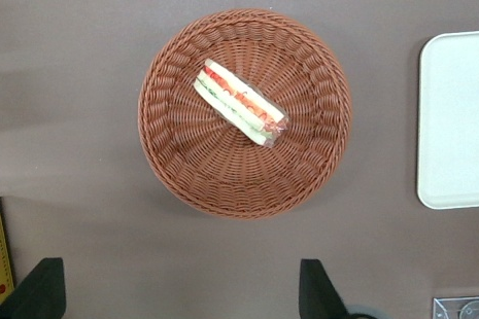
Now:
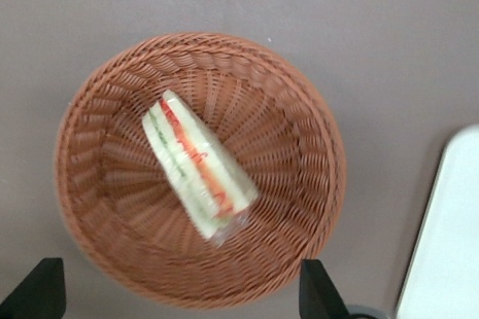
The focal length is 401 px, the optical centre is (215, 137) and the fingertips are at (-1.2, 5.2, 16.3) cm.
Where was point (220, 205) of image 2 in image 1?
[265, 120]
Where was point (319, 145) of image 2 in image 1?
[325, 72]
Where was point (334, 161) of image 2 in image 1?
[338, 80]
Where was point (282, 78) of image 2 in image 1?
[286, 29]
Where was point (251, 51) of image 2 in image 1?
[260, 16]
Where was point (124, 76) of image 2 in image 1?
[175, 56]
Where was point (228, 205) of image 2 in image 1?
[270, 120]
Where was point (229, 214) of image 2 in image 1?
[272, 127]
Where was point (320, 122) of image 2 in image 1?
[321, 54]
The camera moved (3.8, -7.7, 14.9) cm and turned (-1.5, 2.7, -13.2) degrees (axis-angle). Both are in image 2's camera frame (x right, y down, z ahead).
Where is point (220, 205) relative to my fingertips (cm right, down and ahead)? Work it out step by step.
Same point in image 1: (265, 120)
Lens distortion: small
With the camera's turn undone = (265, 120) rotated by (1.5, -2.7, 13.2) degrees = (250, 119)
Disparity in y = 119 - 205 = -86 px
Pixels from centre = 119 - 137 = -18 px
Depth = (focal length * move down - pixels from centre * move ahead) / disparity = (401 * (-7.7) - (-18) * 14.9) / (-86) = (-3087.7 - (-268.2)) / (-86) = -2819.5 / (-86) = 32.8 cm
Right of the camera = (x - centre x) * depth / focal length = (220 - 215) * 32.8 / 401 = 0.4 cm
Down from the camera = (y - centre y) * depth / focal length = (205 - 137) * 32.8 / 401 = 5.6 cm
Offset = (right, down, depth) - fingertips = (0.4, 5.6, 32.8) - (-1.2, 5.2, 16.3) = (1.6, 0.4, 16.5) cm
Is that point where the fingertips would close? no
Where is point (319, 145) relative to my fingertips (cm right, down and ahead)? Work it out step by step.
Same point in image 1: (325, 72)
Lens distortion: small
With the camera's turn undone = (325, 72) rotated by (1.5, -2.7, 13.2) degrees = (318, 87)
Disparity in y = 87 - 145 = -58 px
Pixels from centre = 87 - 137 = -50 px
Depth = (focal length * move down - pixels from centre * move ahead) / disparity = (401 * (-7.7) - (-50) * 14.9) / (-58) = (-3087.7 - (-745)) / (-58) = -2342.7 / (-58) = 40.4 cm
Right of the camera ~ 10.6 cm
Down from the camera ~ 0.9 cm
Offset = (right, down, depth) - fingertips = (10.6, 0.9, 40.4) - (-1.2, 5.2, 16.3) = (11.8, -4.3, 24.1) cm
Is that point where the fingertips would close? no
